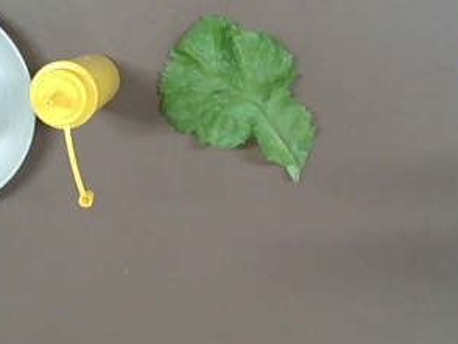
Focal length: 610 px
Getting the yellow bottle at (x=69, y=87) to the leaf at (x=228, y=78) means moving it which way on screen, right or left? Return JSON.
=> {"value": "right"}
Given a maximum jaw aperture of 300 mm, is the leaf at (x=228, y=78) narrow enough to be grasped between the jaws? Return JSON.
=> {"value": true}
